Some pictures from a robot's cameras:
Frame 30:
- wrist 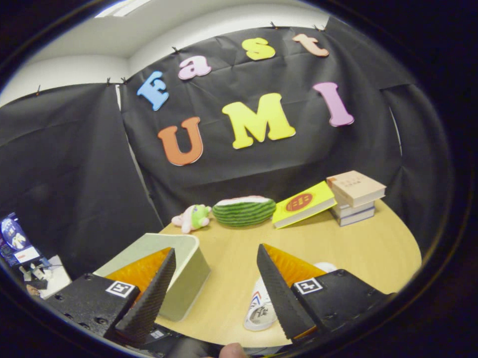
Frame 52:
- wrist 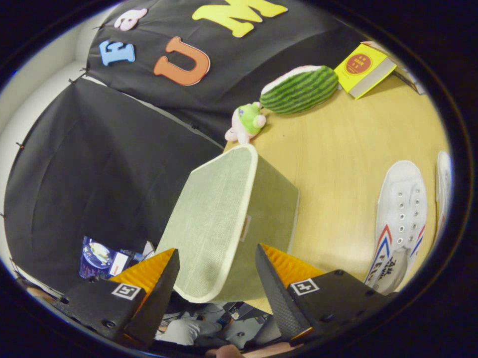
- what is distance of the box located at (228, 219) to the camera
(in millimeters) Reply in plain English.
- Looks like 188 mm.
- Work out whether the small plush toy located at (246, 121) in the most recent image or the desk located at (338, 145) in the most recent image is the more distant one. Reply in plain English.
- It's the small plush toy.
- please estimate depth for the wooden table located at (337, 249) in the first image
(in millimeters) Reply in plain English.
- It's roughly 408 mm from the lens.
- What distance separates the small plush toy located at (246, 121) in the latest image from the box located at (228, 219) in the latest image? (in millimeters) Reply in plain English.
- I'd say 470 mm.
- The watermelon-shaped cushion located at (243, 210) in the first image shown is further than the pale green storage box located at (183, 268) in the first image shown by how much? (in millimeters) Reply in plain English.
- The watermelon-shaped cushion located at (243, 210) in the first image shown is farther by 357 mm.
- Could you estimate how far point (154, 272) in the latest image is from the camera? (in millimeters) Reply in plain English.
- Roughly 82 mm.
